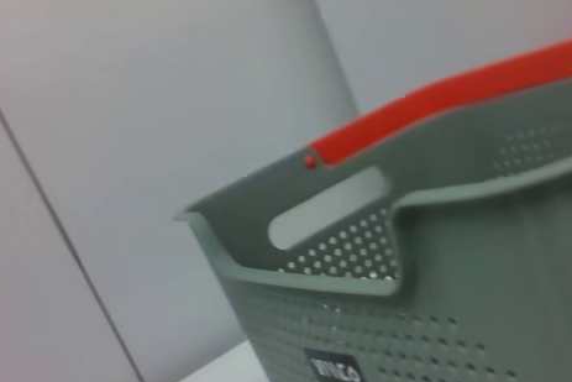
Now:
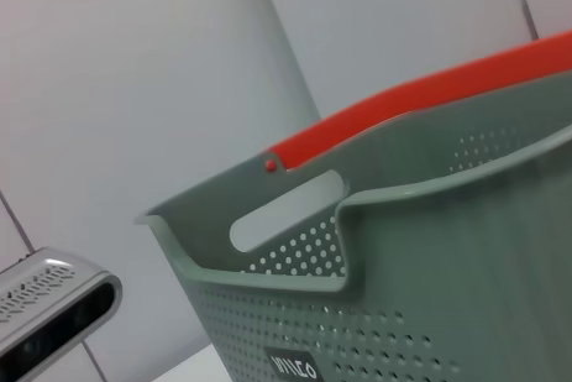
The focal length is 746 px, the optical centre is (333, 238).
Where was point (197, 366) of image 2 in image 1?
[231, 364]
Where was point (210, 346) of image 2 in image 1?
[246, 344]
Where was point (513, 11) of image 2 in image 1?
[566, 4]
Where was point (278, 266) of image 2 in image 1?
[317, 264]
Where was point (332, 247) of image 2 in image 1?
[373, 246]
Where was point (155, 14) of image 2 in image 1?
[195, 6]
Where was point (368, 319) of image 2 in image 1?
[418, 324]
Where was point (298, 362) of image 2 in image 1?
[340, 366]
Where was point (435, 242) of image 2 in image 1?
[497, 245]
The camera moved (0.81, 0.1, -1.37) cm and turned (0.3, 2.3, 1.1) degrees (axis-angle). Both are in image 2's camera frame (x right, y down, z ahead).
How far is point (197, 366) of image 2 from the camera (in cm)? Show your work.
Match in image 1: (231, 364)
Lens distortion: small
Corrected for the turn = (231, 364) rotated by (-0.3, -2.3, -1.1) degrees = (203, 371)
Shift in x = 203 - 197 = 6 px, too small to triangulate
Depth ≈ 79.4 cm
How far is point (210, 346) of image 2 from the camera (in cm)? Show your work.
Match in image 1: (246, 344)
Lens distortion: small
Corrected for the turn = (246, 344) rotated by (-0.3, -2.3, -1.1) degrees = (218, 351)
Shift in x = 218 - 210 = 8 px, too small to triangulate
Depth ≈ 83.8 cm
